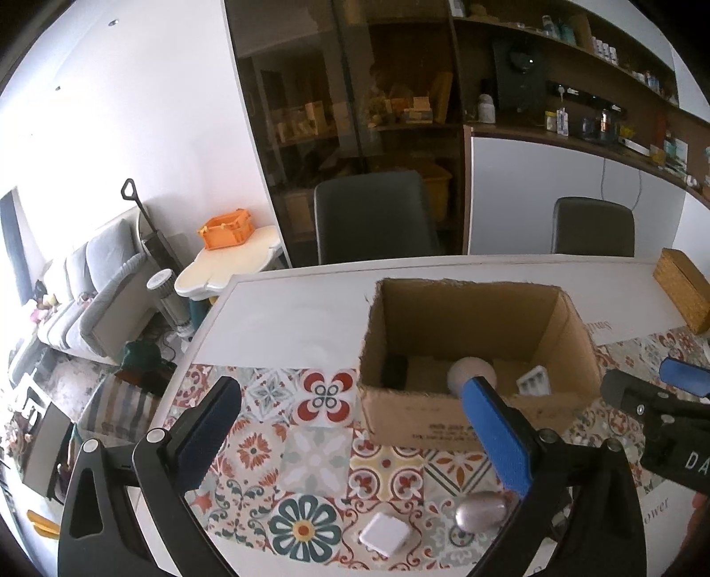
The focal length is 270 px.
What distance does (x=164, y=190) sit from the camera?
1444 mm

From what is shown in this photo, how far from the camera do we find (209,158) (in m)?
1.314

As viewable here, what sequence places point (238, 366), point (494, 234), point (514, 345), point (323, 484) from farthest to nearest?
1. point (494, 234)
2. point (238, 366)
3. point (514, 345)
4. point (323, 484)

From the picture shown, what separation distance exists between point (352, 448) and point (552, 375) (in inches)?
10.95

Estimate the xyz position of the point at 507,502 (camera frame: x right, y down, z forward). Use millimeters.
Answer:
(175, 225, 207)

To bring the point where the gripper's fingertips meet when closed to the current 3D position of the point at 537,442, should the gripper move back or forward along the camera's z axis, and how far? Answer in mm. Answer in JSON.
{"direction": "back", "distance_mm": 70}

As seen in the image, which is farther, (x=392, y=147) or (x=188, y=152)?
(x=188, y=152)

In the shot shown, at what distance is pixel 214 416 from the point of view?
83mm

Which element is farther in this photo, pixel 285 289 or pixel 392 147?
pixel 392 147

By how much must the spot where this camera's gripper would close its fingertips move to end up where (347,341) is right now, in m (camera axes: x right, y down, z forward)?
(-0.008, 0.032, 0.330)

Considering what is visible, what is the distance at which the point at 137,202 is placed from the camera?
4.112 feet

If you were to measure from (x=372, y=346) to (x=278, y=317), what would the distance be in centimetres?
31.2

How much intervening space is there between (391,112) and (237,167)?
938mm

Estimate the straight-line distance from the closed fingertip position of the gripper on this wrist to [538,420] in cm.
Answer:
19.7

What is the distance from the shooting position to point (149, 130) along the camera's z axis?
3.775ft

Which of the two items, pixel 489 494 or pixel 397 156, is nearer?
pixel 489 494

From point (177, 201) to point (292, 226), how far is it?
99.0cm

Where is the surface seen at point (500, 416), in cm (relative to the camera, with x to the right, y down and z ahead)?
(5.0, 3.9, 7.7)

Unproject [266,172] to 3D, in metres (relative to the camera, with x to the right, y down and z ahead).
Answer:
(-0.371, -0.559, 1.045)

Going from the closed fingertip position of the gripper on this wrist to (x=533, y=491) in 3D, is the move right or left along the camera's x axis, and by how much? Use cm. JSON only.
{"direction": "right", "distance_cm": 4.5}

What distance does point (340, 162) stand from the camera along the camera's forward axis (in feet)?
3.457

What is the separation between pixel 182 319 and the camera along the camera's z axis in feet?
4.650

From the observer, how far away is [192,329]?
1479mm

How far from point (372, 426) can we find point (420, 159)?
1.098 meters

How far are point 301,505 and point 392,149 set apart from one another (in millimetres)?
1183

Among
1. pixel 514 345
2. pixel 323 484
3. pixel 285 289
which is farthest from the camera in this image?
pixel 285 289

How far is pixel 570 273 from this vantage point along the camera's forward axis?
0.490m
